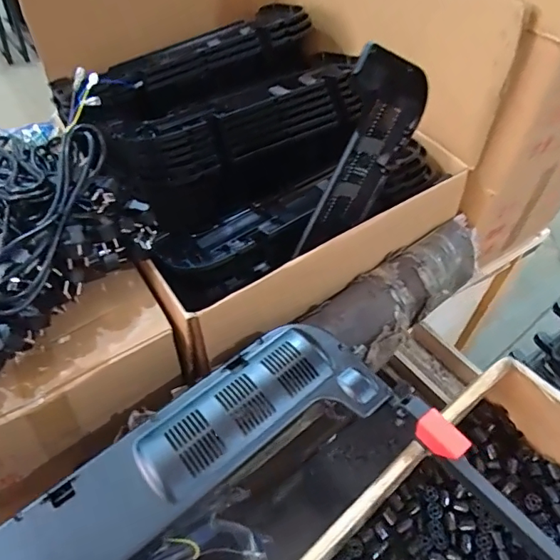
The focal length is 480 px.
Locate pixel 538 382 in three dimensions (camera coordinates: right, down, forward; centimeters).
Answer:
(35.3, 14.0, 66.4)

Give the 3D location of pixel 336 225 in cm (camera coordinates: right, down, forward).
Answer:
(8.9, -8.7, 75.3)

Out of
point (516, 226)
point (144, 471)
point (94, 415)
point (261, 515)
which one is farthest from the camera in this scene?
point (516, 226)

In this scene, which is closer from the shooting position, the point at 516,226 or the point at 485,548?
the point at 485,548

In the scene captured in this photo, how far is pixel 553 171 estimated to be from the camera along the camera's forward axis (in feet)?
2.910

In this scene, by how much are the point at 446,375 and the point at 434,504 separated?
0.965ft

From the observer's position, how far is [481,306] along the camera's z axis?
4.175 feet

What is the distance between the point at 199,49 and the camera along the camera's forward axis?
0.817m

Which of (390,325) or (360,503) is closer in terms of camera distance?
(360,503)

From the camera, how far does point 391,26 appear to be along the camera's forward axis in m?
0.895

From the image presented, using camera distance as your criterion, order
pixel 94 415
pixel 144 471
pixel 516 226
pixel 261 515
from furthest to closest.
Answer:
1. pixel 516 226
2. pixel 261 515
3. pixel 94 415
4. pixel 144 471

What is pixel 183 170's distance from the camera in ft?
2.384

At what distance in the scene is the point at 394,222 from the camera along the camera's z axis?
2.470 ft

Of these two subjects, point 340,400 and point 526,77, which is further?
point 526,77

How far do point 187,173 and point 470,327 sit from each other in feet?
3.067

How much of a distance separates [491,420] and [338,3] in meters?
0.794

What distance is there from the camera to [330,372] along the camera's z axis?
2.016 feet

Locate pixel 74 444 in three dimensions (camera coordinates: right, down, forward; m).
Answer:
(-0.290, 0.231, 0.686)

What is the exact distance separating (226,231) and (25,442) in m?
0.396

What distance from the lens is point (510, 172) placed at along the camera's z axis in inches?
30.99

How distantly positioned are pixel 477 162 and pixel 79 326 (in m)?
0.672

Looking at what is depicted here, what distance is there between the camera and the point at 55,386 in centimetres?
59.2

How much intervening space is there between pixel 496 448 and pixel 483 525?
11.0 centimetres
